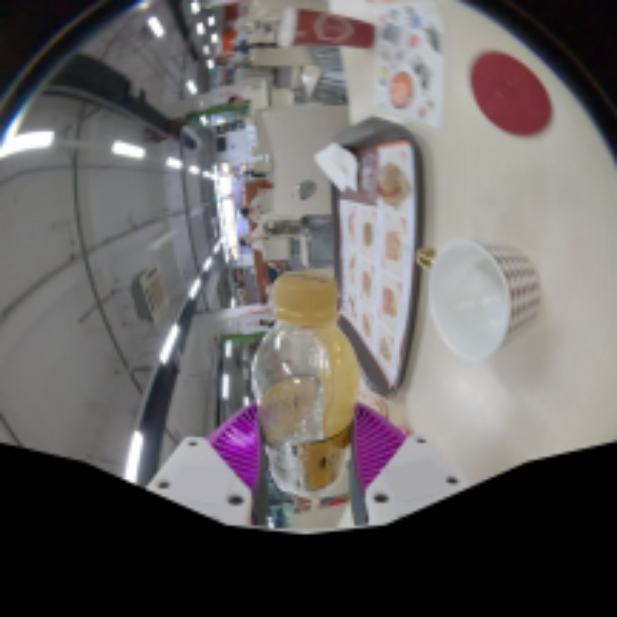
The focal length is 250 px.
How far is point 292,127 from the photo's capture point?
55.4 centimetres

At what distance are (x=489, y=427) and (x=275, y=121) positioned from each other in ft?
2.587

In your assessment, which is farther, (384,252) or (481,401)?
(384,252)

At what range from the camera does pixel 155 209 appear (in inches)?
179.92

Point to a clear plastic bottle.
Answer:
(301,375)

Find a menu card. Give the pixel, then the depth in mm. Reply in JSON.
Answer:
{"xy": [378, 267], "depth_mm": 367}

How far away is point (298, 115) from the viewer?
0.542 metres

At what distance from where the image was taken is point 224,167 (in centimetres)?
617.7

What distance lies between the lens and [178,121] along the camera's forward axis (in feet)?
14.454

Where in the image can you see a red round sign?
(509, 95)

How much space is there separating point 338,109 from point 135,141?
18.387 ft

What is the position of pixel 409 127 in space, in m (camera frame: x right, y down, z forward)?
(0.118, -0.210, 0.212)

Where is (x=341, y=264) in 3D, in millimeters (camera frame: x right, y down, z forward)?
(72, -97, 539)

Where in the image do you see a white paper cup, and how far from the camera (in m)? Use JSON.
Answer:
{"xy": [484, 292], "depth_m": 0.161}

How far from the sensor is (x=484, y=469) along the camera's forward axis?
164 mm

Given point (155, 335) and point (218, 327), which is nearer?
point (155, 335)

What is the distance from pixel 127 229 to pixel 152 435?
3.564m

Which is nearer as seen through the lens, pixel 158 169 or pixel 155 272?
pixel 155 272

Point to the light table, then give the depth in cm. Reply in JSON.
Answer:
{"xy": [415, 361], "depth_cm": 31.4}

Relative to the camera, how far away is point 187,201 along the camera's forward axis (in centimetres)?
608.3

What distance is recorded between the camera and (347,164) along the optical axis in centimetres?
36.3

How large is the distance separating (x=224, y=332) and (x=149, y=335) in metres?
3.167
